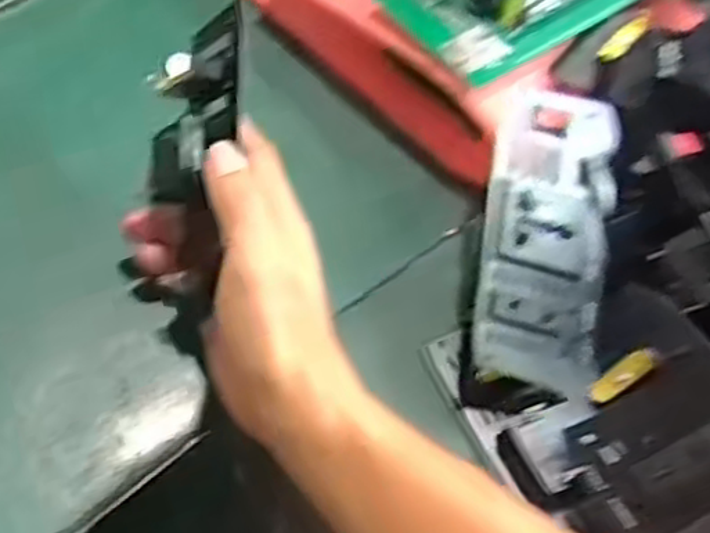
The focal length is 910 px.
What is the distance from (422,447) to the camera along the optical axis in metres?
0.361

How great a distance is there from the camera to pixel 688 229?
45.9cm

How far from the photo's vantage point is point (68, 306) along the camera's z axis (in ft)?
1.521

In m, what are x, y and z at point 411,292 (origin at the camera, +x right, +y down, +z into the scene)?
(0.027, 0.014, 0.492)

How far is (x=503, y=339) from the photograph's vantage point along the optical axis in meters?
0.422

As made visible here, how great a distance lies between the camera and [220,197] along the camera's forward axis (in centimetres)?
37.5

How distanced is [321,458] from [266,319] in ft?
0.191

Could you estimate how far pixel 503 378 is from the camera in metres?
0.427

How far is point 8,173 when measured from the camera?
0.464 metres

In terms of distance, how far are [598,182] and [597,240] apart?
0.099 feet

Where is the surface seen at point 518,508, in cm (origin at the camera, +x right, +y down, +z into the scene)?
(5.7, 9.0, 36.0)

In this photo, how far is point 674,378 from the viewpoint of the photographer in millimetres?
435

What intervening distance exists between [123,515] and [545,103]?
0.515m

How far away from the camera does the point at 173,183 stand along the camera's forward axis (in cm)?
41.8

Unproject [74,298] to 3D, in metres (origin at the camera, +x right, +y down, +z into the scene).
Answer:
(-0.149, 0.017, 0.464)

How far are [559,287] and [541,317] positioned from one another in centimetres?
1.7

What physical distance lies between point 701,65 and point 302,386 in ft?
0.813

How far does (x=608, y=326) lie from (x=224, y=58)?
8.45 inches
